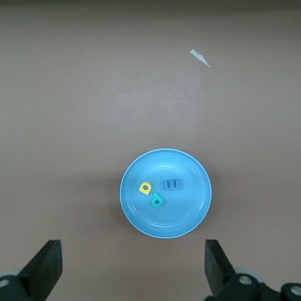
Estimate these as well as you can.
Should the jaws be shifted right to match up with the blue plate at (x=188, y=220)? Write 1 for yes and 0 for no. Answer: 1
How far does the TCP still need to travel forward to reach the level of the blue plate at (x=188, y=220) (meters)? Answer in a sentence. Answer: The axial distance from the jaws to the blue plate at (x=188, y=220) is 0.363 meters.
